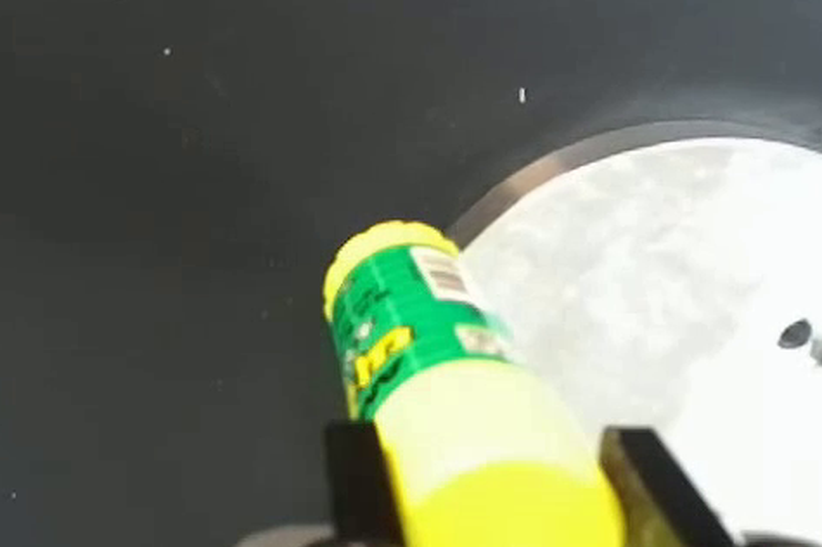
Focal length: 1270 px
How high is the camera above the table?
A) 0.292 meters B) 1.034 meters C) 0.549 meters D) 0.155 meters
A
